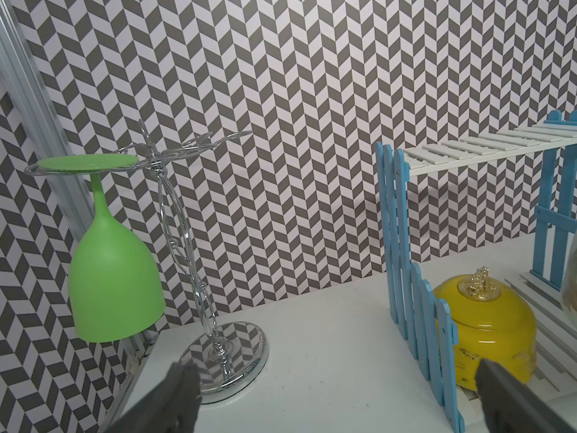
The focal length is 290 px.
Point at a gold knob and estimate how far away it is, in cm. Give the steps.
Position in the image: (477, 287)
Opposite edges: (466, 296), (493, 279)
Size in pixels = sqrt((493 - 466)^2 + (296 - 279)^2) = 32 px
Real size ≈ 4.0 cm
Depth = focal length * real size / size in pixels = 290 * 4.0 / 32 = 36.2 cm
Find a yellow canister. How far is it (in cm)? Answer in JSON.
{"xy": [494, 319], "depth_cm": 34.2}
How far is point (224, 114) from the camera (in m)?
0.52
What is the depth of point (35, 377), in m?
0.39
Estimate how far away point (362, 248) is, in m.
0.65
